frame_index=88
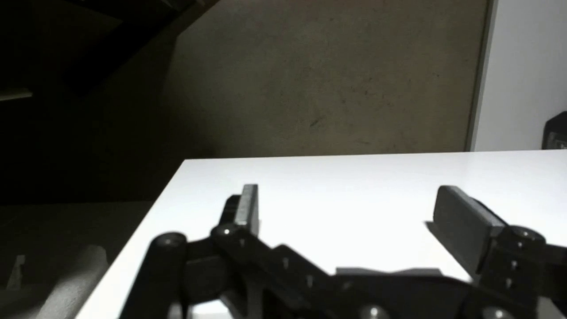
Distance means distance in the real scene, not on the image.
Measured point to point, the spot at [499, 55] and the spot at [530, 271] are 83.0 centimeters apart.
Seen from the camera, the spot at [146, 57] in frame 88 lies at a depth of 87.9 centimeters.
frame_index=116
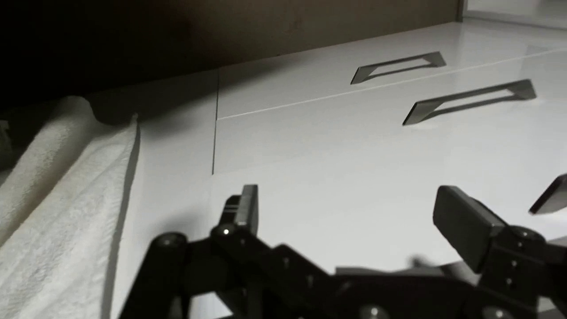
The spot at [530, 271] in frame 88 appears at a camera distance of 8.9 centimeters.
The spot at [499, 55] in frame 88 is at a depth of 74.7 centimeters.
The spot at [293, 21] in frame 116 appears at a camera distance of 86.1 centimeters.
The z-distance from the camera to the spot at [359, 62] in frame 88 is 84.3 centimeters.
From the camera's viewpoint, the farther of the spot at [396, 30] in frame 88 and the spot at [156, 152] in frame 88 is the spot at [156, 152] in frame 88.
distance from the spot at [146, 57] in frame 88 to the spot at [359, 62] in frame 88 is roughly 56.9 centimeters
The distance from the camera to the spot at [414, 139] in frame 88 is 89.0 centimeters.
